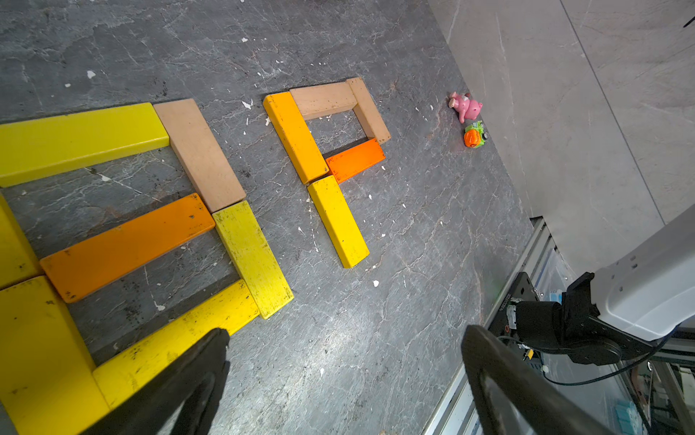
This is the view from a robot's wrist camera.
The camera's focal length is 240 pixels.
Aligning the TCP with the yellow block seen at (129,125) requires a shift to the left.
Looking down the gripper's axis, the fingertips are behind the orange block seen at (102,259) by 2 in.
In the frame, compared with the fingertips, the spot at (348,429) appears lower.
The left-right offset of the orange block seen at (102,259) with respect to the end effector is 6 in to the left.
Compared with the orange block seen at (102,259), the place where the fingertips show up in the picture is lower.
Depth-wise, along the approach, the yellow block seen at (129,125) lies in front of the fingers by 5 in.
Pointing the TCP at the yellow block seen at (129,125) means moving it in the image up.
